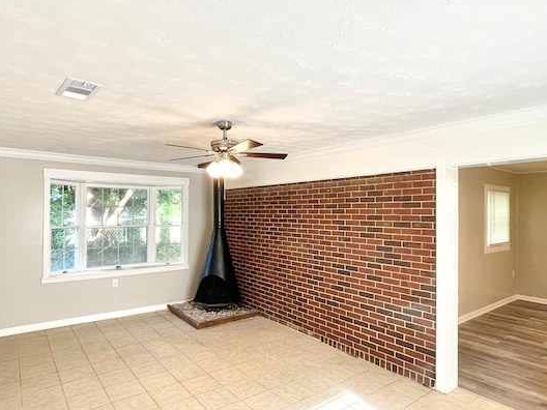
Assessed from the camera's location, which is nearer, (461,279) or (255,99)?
(255,99)

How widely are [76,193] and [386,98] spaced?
14.7 ft

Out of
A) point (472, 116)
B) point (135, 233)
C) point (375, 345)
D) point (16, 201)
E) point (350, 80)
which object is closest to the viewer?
point (350, 80)

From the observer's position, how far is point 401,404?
290 centimetres

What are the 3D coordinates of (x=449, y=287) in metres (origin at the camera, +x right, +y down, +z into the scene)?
(1.59, 0.75, 3.17)

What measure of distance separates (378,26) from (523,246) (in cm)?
656

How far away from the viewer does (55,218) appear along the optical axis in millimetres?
4702

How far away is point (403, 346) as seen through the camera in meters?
3.40

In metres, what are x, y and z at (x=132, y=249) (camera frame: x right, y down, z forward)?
(-2.27, 0.71, 5.44)

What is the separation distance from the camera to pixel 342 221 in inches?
160

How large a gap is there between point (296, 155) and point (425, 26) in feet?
10.1

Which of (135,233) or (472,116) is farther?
(135,233)

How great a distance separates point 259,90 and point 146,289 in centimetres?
427

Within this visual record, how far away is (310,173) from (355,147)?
2.58 ft

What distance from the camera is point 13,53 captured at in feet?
5.51

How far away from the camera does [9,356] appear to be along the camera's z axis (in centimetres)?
364

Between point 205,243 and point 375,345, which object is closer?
point 375,345

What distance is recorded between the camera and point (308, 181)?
4.52m

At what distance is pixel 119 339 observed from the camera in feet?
13.9

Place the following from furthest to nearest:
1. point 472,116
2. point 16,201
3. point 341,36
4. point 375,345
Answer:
1. point 16,201
2. point 375,345
3. point 472,116
4. point 341,36

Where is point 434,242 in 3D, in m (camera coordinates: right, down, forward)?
(1.47, 0.35, 3.20)

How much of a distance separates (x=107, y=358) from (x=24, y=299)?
168cm

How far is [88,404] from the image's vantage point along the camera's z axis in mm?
2797
